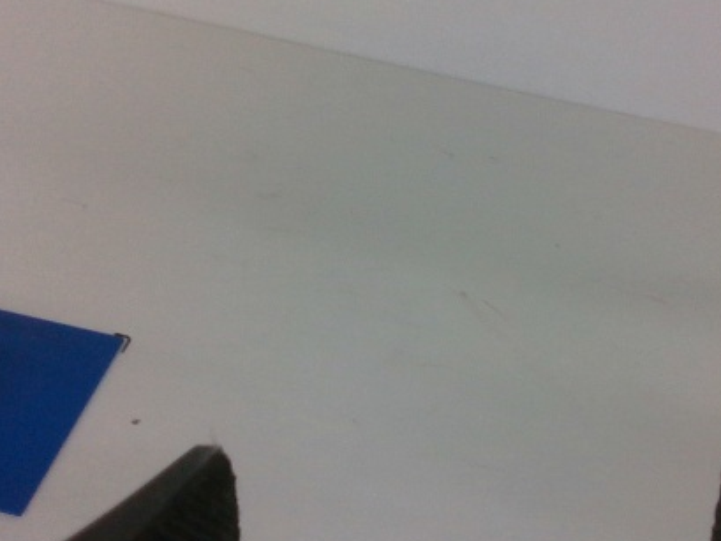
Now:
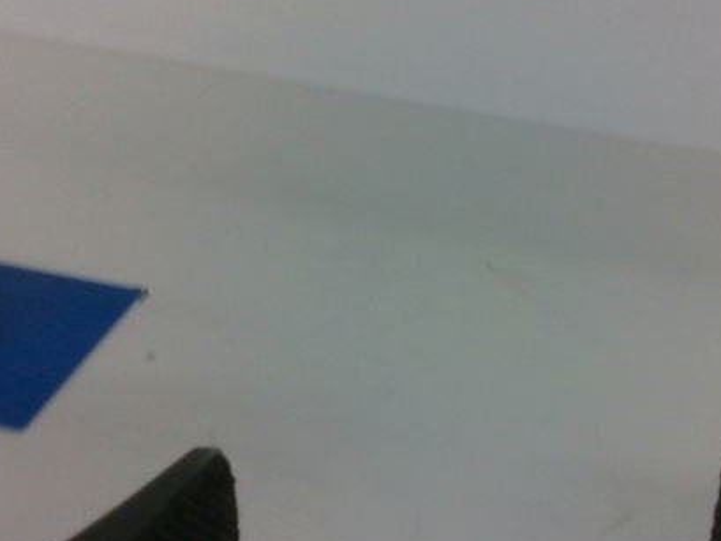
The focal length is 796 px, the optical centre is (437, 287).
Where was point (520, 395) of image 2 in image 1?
[485, 454]
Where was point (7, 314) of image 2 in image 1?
out of view
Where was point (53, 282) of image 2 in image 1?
[37, 332]
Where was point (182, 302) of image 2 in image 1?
[164, 351]
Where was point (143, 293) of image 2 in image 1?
[125, 341]
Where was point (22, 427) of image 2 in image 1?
[20, 510]
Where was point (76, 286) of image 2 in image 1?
[60, 336]
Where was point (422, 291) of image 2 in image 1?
[396, 328]
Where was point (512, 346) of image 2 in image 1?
[480, 394]
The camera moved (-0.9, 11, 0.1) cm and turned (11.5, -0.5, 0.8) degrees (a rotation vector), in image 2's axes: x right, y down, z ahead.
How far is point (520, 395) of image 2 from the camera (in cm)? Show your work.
In image 1: (485, 454)
Lens distortion: small
With the camera's turn undone = (485, 454) rotated by (-11.5, 0.5, -0.8) degrees = (499, 630)
Shift in y = 630 - 395 = 235 px
Pixels from centre = 630 - 287 = 343 px
Depth = (focal length × move down - pixels from centre × move ahead) / shift = (796 × 11 - 343 × 0.1) / 235 = (8756 - 34.3) / 235 = 8721.7 / 235 = 37.1 cm
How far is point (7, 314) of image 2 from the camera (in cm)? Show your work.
In image 1: out of view, so can't triangulate
Depth ≈ 37.2 cm
